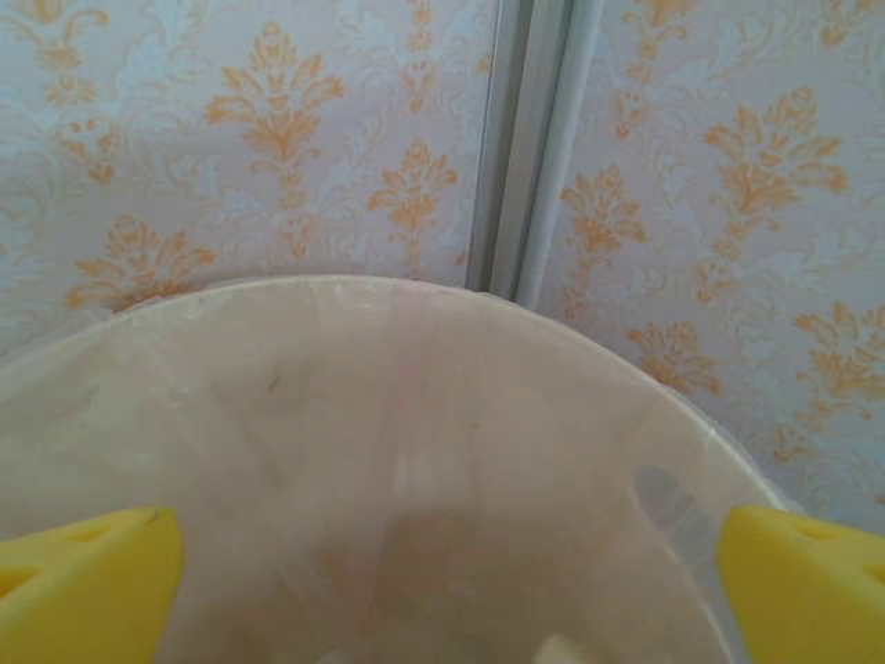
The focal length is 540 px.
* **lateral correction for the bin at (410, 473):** Left.
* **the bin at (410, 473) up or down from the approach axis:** Down.
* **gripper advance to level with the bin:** 14.5 cm.
